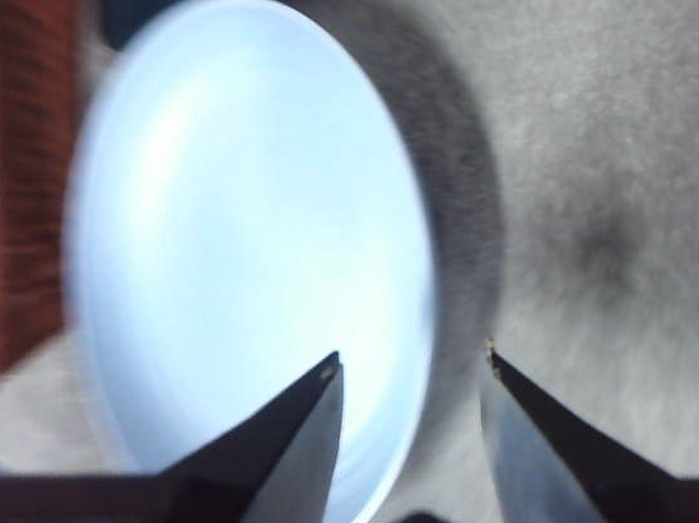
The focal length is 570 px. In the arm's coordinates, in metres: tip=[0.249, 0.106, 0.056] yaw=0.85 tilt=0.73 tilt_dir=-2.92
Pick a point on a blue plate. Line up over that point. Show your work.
Blue plate: pixel (238, 258)
Where the gripper would land: (519, 364)
Error right in the picture: about -0.118 m
Error up in the picture: about 0.031 m
Picture right, in the arm's axes = (cos(yaw), sin(yaw)) = (cos(0.85), sin(0.85)) = (0.660, 0.751)
Picture up, in the arm's axes = (-sin(yaw), cos(yaw)) = (-0.751, 0.660)
Move = error right * picture right + error up * picture up = -0.118 * (0.660, 0.751) + 0.031 * (-0.751, 0.660) = (-0.101, -0.068) m
New position = tip + move = (0.249, 0.106) + (-0.101, -0.068) = (0.148, 0.038) m
Length of the move = sqrt((-0.101)^2 + (-0.068)^2) = 0.122 m
Lined up already (within 0.02 m)? 0.122 >= 0.02, so no
